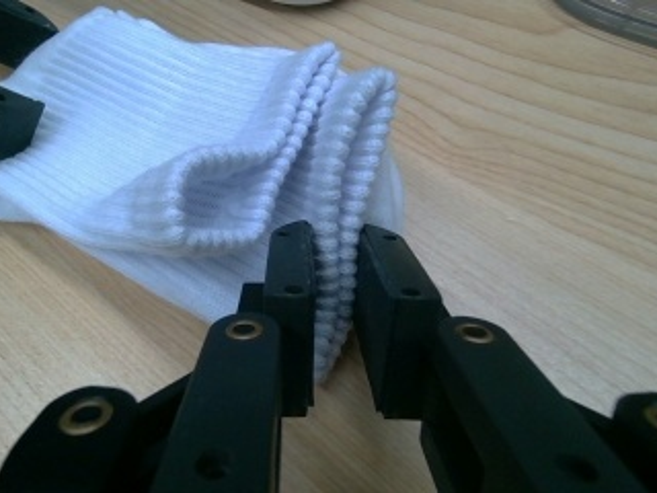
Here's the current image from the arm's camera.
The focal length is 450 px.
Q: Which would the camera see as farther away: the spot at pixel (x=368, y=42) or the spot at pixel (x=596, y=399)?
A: the spot at pixel (x=368, y=42)
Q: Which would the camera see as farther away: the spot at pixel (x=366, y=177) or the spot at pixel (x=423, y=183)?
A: the spot at pixel (x=423, y=183)
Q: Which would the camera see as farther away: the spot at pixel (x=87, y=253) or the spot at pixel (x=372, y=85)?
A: the spot at pixel (x=87, y=253)
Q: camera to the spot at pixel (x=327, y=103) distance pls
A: 11.4 cm
